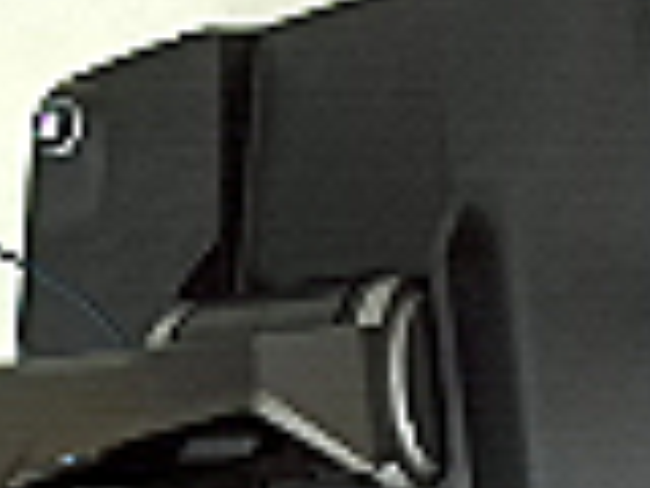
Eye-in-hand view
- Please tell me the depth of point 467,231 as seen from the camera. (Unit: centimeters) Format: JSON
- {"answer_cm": 44.9}
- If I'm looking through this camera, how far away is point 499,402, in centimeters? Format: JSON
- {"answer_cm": 42.2}
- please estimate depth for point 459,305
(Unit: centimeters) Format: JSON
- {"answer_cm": 42.6}
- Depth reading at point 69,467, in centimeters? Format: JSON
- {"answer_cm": 32.9}
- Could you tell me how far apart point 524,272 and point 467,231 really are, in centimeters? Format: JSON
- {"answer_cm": 4.4}
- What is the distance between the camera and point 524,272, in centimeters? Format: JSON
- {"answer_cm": 42.9}
